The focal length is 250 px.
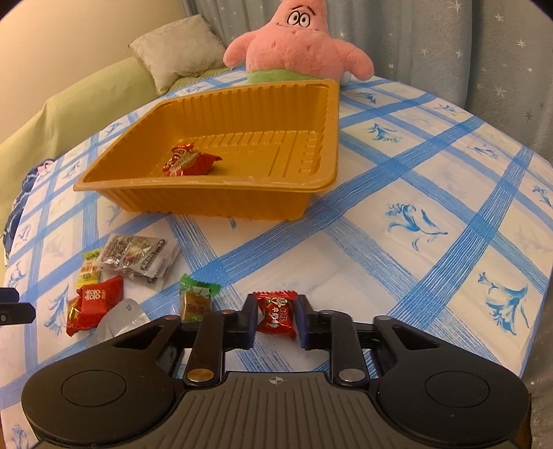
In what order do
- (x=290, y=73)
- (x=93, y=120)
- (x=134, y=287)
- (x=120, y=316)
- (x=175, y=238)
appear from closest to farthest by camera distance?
(x=120, y=316) < (x=134, y=287) < (x=175, y=238) < (x=290, y=73) < (x=93, y=120)

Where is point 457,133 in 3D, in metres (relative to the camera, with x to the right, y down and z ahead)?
(0.288, -0.168, 0.309)

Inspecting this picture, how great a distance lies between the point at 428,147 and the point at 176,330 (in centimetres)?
34.6

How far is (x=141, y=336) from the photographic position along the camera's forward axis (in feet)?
0.247

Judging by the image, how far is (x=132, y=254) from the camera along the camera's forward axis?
0.656 ft

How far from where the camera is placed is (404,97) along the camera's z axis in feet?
1.334

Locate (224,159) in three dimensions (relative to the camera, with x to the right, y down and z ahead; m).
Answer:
(-0.063, -0.099, 0.306)

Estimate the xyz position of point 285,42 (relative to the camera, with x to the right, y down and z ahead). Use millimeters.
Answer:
(14, -292, 302)

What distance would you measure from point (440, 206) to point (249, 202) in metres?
0.182

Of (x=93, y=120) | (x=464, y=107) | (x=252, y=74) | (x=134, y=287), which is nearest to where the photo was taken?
(x=134, y=287)

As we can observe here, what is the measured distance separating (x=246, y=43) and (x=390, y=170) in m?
0.321

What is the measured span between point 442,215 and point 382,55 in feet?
2.034

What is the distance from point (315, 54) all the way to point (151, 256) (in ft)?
1.152

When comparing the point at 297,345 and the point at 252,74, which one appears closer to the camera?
the point at 297,345

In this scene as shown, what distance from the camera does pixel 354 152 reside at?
0.284 m

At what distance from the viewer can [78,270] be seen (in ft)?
0.735

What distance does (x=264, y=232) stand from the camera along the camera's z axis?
22.5cm

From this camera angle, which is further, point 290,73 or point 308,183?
point 290,73

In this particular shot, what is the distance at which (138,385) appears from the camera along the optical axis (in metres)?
0.048

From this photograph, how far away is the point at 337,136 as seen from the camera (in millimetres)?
190

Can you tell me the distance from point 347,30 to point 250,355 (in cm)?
78.0

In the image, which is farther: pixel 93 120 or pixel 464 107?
pixel 93 120

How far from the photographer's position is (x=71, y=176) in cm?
38.0
